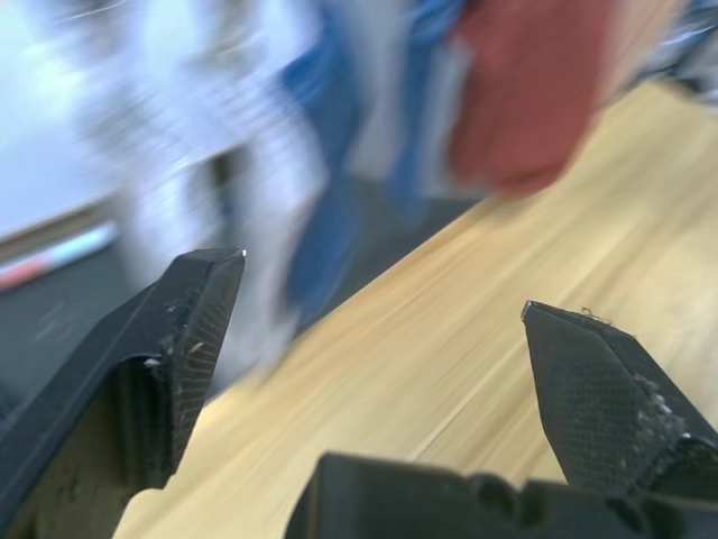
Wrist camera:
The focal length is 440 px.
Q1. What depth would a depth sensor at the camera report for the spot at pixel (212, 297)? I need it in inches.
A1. Its depth is about 3.1 inches.

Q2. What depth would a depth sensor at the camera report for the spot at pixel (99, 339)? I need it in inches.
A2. Its depth is about 2.5 inches.

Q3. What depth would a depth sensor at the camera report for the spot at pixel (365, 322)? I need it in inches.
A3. Its depth is about 12.8 inches.

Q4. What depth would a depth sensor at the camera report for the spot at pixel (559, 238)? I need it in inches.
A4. Its depth is about 14.6 inches.

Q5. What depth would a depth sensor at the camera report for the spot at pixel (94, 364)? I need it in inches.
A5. Its depth is about 2.4 inches.

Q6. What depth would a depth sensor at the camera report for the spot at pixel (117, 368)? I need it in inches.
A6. Its depth is about 2.3 inches.

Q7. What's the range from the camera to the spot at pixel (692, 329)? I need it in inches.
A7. It's roughly 12.6 inches from the lens.

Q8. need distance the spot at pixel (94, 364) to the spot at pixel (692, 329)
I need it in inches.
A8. Close to 15.2 inches.

